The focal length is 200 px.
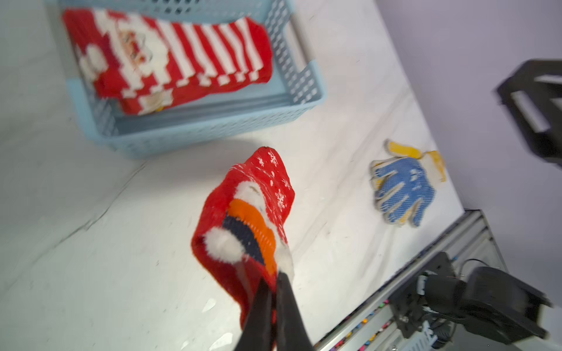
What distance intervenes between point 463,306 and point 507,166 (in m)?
0.380

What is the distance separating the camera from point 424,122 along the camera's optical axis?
53.4cm

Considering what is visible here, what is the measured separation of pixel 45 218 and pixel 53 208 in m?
0.011

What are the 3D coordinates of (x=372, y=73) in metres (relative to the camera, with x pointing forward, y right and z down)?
(0.491, 0.239, -0.232)

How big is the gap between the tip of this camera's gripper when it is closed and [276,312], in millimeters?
25

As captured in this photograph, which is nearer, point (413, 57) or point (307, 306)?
point (307, 306)

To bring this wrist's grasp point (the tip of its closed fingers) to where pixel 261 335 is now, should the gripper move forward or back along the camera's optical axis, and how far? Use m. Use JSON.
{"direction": "back", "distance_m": 0.036}

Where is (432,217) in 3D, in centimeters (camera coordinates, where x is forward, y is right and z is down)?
(46.8, 37.1, 9.9)

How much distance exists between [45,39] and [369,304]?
1.994 ft

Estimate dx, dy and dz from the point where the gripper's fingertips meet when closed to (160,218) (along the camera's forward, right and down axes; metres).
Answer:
(0.162, -0.151, 0.006)

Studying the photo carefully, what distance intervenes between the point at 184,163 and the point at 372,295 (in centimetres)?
39.0

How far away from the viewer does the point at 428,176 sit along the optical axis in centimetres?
46.4

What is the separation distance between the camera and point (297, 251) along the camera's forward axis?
0.320m

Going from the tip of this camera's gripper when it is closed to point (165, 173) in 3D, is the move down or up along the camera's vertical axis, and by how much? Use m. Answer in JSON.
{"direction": "up", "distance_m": 0.050}

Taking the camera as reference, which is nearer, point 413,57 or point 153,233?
point 153,233

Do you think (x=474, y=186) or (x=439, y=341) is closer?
(x=439, y=341)

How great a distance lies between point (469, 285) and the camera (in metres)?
0.309

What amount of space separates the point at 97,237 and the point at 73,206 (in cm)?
4.3

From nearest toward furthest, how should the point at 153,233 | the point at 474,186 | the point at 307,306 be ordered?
the point at 153,233 → the point at 307,306 → the point at 474,186

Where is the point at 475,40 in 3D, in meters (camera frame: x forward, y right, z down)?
(0.463, 0.469, -0.292)

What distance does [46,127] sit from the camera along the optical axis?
0.762 ft

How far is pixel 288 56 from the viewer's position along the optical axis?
13.51 inches

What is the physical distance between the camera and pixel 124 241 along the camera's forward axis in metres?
0.238

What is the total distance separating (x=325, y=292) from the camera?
1.065 feet

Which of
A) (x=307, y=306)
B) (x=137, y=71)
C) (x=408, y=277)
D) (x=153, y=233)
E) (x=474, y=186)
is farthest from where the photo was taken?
(x=474, y=186)

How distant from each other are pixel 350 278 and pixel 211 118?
347 millimetres

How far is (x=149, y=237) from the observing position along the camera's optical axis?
0.249m
